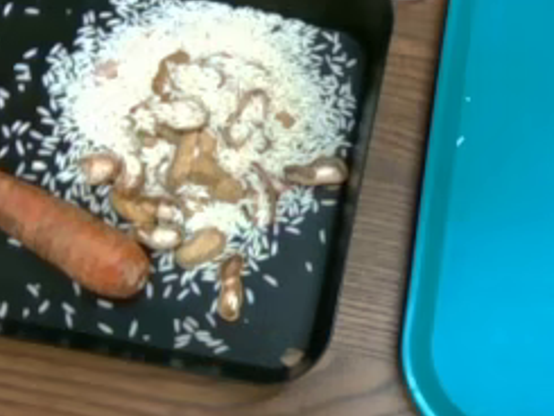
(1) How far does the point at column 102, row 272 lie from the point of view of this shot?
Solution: Approximately 31.2 centimetres.
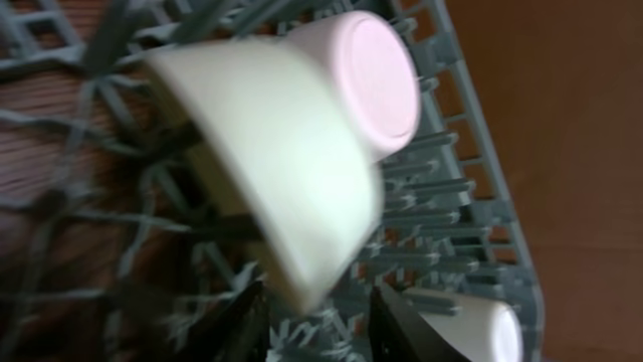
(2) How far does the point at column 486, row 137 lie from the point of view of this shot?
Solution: Approximately 33.8 centimetres.
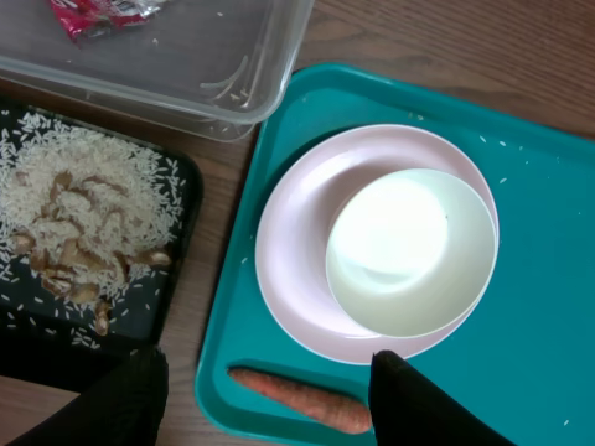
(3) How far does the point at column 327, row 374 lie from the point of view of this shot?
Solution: Approximately 34.5 centimetres.
